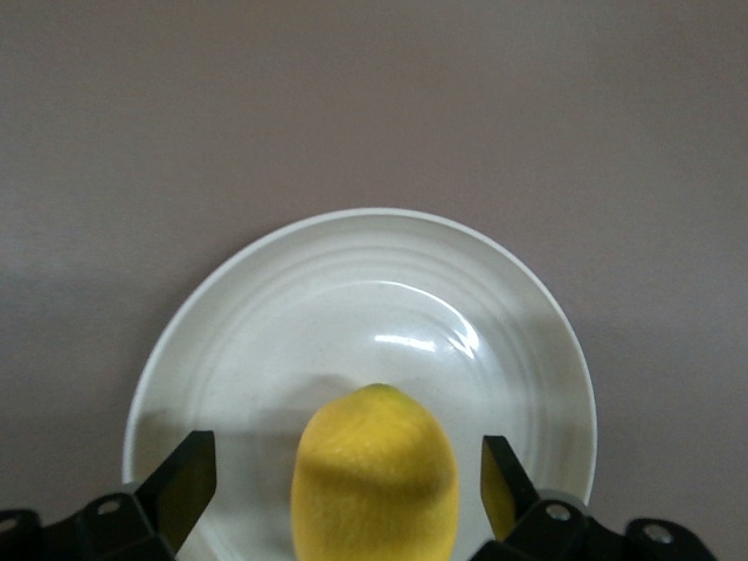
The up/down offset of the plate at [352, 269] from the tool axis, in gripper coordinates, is 7 cm up.
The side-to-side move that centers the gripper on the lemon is 1 cm to the right.
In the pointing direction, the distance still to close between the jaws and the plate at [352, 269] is 4 cm.
